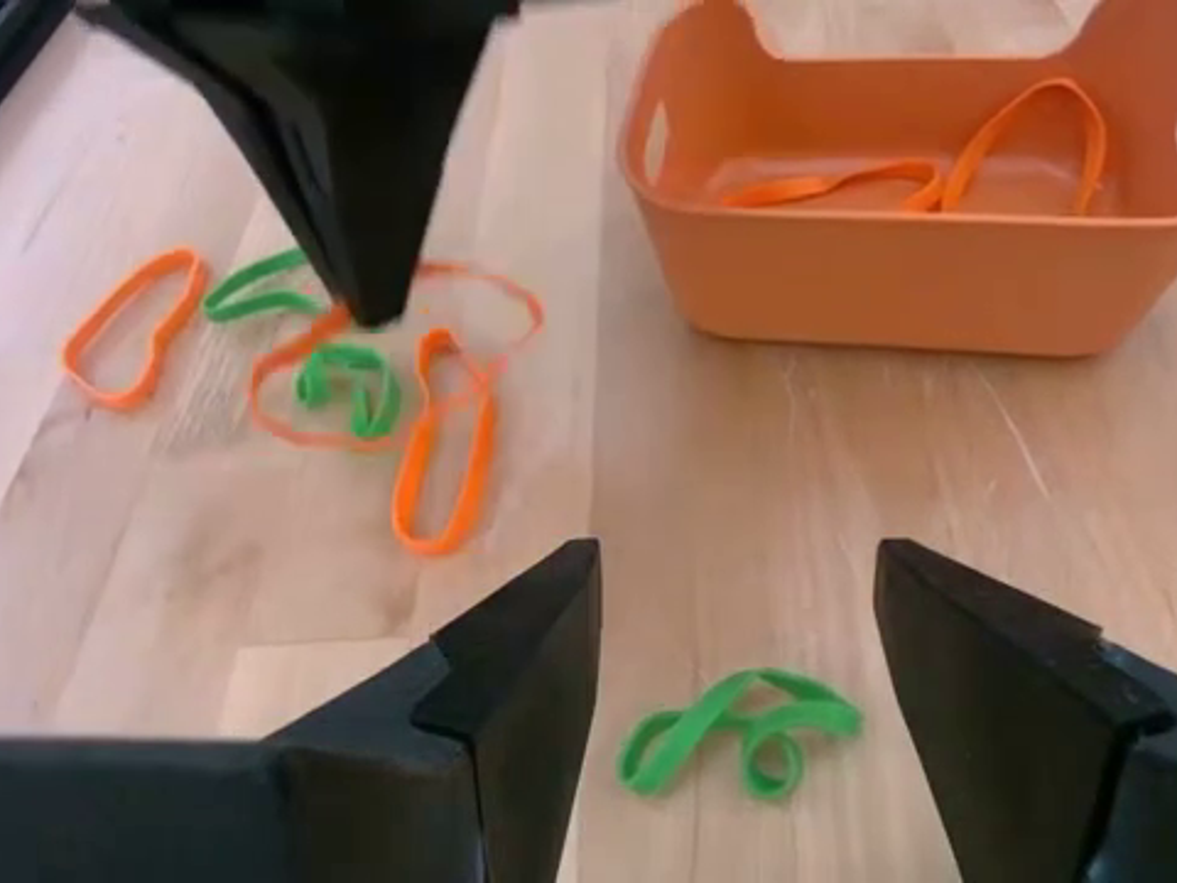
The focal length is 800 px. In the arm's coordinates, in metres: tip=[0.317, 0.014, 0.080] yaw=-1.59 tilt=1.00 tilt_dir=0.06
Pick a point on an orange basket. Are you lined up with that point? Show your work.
Orange basket: pixel (935, 234)
Going straight down, the gripper lands at: (760, 760)
Gap right in the picture ≈ 0.048 m
Gap up in the picture ≈ 0.101 m
Picture right, in the arm's axes = (cos(yaw), sin(yaw)) = (cos(-1.59), sin(-1.59)) = (-0.019, -1.000)
Picture up, in the arm's axes = (-sin(yaw), cos(yaw)) = (1.000, -0.019)
Move = gap right × picture right + gap up × picture up = 0.048 × (-0.019, -1.000) + 0.101 × (1.000, -0.019) = (0.100, -0.050) m
New position = tip + move = (0.317, 0.014) + (0.100, -0.050) = (0.417, -0.036) m
Length of the move = √(0.100² + (-0.050)²) = 0.112 m
Lined up (within 0.02 m)? 0.112 ≥ 0.02, so no
